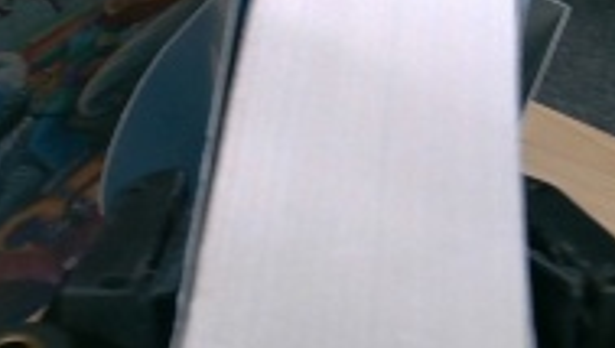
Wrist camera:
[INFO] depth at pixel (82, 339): 2.9 inches
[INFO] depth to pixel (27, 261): 10.6 inches
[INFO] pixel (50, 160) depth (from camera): 8.9 inches
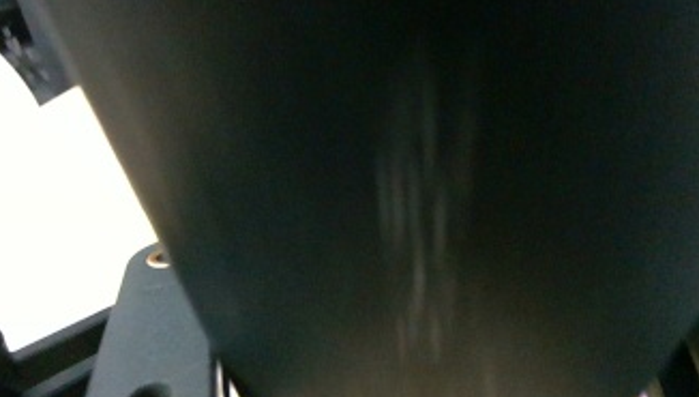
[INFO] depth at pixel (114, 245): 13.7 inches
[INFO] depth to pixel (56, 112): 20.0 inches
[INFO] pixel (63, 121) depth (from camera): 19.5 inches
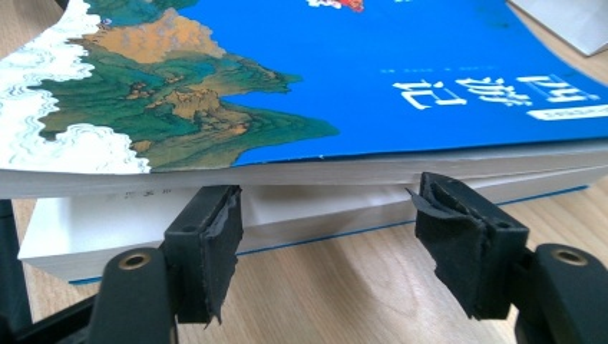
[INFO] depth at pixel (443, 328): 4.7 inches
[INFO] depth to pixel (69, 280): 3.9 inches
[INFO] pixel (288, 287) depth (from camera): 4.8 inches
